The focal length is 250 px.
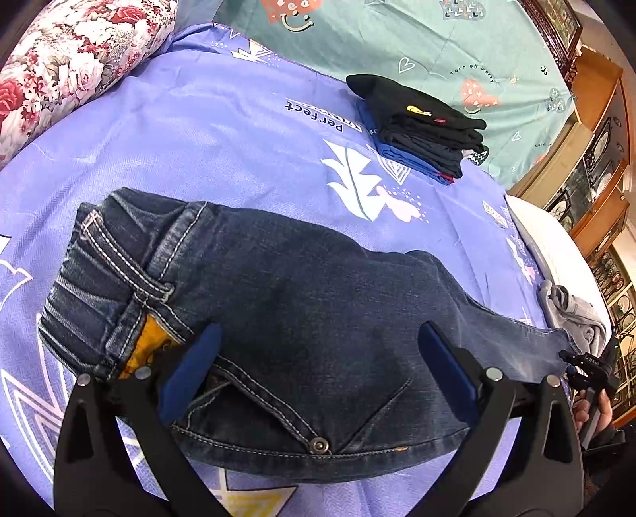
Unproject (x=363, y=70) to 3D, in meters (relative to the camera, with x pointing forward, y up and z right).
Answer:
(0.482, 0.460, 0.116)

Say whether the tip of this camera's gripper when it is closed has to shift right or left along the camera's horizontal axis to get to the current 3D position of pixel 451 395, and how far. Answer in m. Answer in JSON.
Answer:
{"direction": "right", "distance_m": 0.051}

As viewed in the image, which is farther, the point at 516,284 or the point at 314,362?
the point at 516,284

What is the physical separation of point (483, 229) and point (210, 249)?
0.57 meters

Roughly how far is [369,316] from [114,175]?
0.24 m

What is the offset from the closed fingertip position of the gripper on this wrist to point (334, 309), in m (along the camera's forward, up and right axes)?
(0.002, 0.004, 0.010)

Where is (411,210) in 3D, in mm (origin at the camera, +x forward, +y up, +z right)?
(339, 63, 138)

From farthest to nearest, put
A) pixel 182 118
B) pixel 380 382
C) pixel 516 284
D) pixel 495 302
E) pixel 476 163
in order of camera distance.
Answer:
pixel 476 163
pixel 516 284
pixel 495 302
pixel 182 118
pixel 380 382

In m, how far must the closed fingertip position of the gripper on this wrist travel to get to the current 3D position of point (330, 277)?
0.02

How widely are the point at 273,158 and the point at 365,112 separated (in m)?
0.31

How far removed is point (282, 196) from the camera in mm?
228

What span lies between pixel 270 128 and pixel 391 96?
238mm

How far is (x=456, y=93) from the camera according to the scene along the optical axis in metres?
0.51

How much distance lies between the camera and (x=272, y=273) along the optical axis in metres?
0.12

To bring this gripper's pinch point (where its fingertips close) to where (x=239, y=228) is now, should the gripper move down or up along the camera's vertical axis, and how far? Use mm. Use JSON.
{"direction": "up", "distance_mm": 47}

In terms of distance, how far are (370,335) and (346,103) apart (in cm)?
50.1

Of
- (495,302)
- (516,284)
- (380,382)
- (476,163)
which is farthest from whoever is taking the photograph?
(476,163)

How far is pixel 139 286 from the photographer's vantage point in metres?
0.09

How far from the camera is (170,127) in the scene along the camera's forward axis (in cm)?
21.5

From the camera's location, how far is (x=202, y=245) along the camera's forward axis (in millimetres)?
104

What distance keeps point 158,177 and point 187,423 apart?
0.628 feet

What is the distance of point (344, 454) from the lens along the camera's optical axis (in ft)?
0.30

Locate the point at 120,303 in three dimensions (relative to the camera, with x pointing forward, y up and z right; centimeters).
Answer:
(8.2, -2.3, -8.9)

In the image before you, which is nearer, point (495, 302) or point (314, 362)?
point (314, 362)

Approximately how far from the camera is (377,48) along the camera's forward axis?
1.412 ft

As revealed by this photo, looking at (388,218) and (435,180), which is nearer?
(388,218)

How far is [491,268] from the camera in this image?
0.37m
